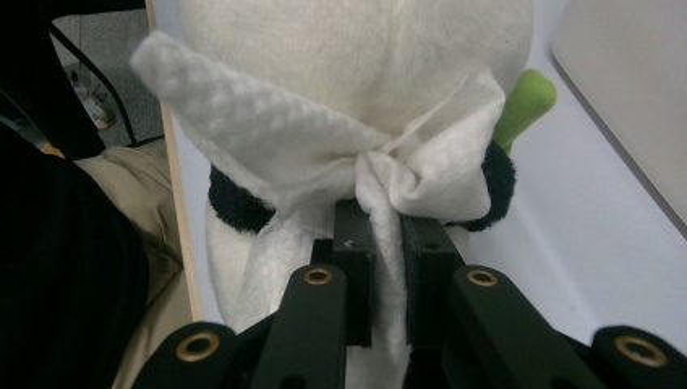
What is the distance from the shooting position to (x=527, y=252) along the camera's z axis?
0.736ft

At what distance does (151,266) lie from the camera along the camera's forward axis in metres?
0.364

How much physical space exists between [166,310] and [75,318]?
0.257 feet

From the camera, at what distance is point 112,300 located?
310 millimetres

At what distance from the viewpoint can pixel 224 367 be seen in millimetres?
52

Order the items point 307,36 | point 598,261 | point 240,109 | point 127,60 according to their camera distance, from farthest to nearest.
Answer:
point 127,60, point 598,261, point 307,36, point 240,109

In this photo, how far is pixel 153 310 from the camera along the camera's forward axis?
13.51 inches

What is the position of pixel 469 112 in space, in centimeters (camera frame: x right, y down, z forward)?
(3.4, -2.2, 9.4)

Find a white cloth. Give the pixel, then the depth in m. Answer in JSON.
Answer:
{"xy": [324, 153], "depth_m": 0.093}

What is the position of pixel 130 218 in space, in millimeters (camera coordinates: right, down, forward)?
(-221, 23, 364)

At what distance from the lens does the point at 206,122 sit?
75mm

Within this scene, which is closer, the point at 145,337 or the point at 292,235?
the point at 292,235

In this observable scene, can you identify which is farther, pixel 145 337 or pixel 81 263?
pixel 145 337

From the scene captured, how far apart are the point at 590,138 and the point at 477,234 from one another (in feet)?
0.401

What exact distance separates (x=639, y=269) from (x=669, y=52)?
129mm

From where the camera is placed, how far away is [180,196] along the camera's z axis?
264 mm

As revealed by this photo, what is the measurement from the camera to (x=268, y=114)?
7.9 centimetres

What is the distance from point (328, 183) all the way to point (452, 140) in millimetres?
34
